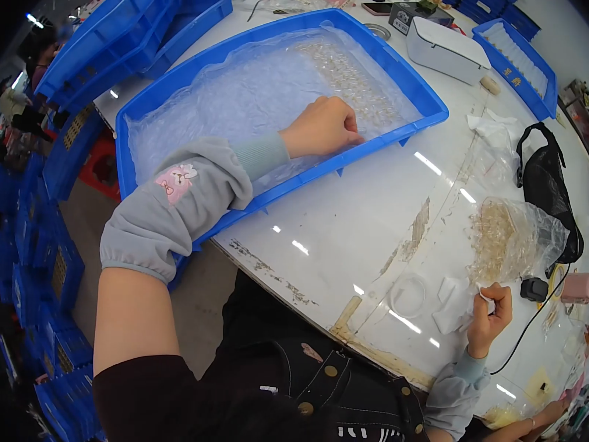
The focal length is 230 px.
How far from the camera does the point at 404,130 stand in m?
0.275

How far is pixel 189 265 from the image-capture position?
1.030 m

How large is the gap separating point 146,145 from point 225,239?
0.909 ft

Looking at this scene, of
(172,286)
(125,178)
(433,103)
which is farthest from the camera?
(172,286)

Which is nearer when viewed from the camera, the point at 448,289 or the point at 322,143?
the point at 322,143

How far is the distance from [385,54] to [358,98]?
0.114 metres

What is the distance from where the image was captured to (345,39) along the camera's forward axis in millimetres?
352

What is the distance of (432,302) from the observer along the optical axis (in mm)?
303

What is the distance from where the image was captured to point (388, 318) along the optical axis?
0.308m

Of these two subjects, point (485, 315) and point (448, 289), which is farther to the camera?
point (448, 289)

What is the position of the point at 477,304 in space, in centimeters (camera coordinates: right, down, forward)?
(26.8, 12.1, 23.3)

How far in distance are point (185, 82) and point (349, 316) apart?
0.553 meters

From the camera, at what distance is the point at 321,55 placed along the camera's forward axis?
37.7 cm

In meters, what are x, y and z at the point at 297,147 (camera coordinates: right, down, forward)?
(0.003, -0.084, 0.252)

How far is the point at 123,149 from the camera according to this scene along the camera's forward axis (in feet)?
1.081

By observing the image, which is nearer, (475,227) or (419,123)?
(419,123)

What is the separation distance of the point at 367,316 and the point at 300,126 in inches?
11.21

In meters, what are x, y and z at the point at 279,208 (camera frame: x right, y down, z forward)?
(-0.023, -0.019, 0.350)

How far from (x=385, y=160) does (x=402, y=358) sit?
1.107ft

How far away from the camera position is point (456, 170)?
33.1cm

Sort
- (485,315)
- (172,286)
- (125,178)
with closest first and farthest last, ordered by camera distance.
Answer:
(485,315) < (125,178) < (172,286)

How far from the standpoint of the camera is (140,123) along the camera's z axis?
387mm

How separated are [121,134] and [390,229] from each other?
537mm
